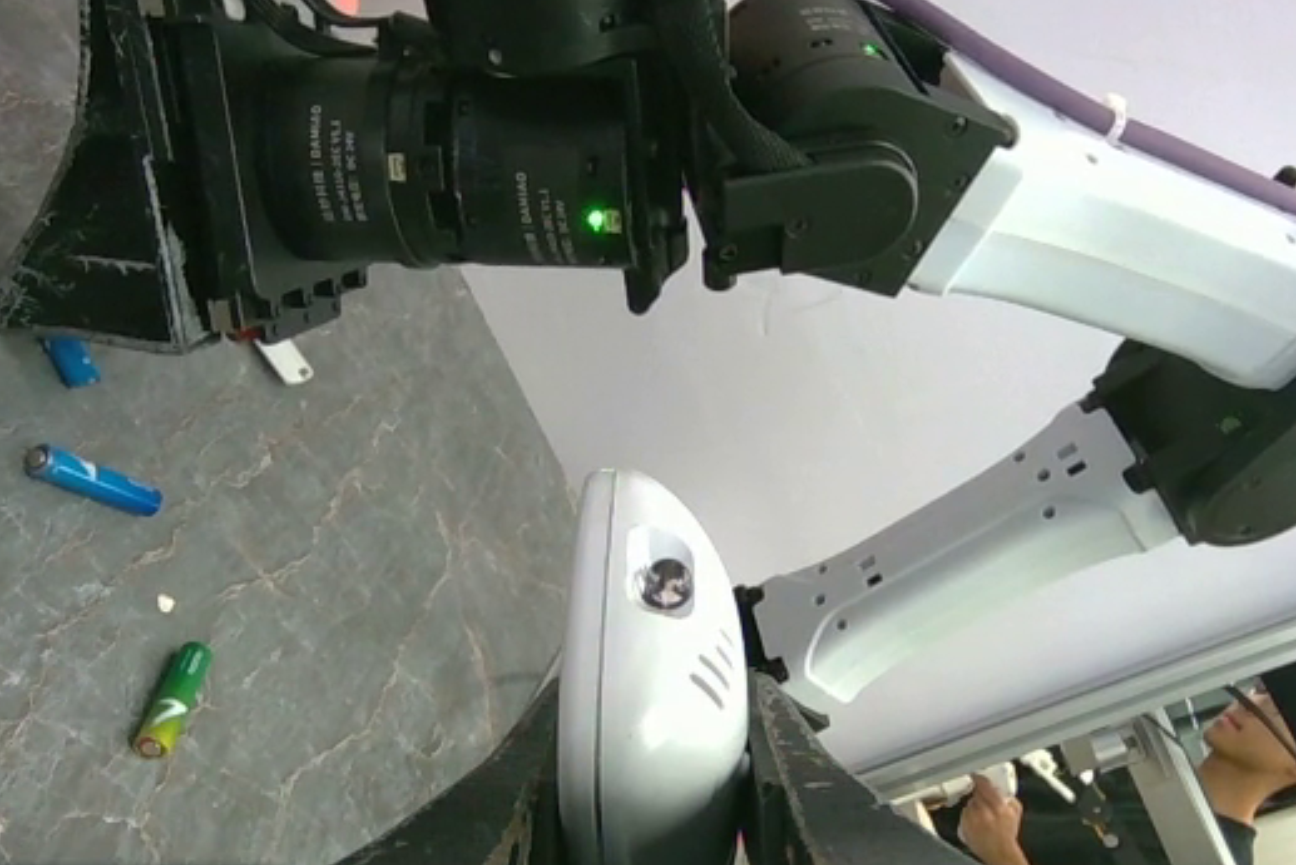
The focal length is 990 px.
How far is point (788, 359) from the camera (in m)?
0.78
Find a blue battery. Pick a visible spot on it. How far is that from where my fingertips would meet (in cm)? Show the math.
Where the fingertips would meet: at (661, 697), depth ≈ 14.9 cm
Blue battery: at (51, 465), depth ≈ 29.6 cm
Ahead = object depth - fingertip depth = 29.6 - 14.9 = 14.7 cm
Right of the fingertips ≈ -18.8 cm
Down from the fingertips ≈ -5.1 cm
Straight-line distance = sqrt(ahead^2 + right^2 + down^2) = sqrt(14.7^2 + (-18.8)^2 + (-5.1)^2) = 24.4 cm
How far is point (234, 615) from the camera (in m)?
0.36
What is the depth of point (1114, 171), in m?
0.30
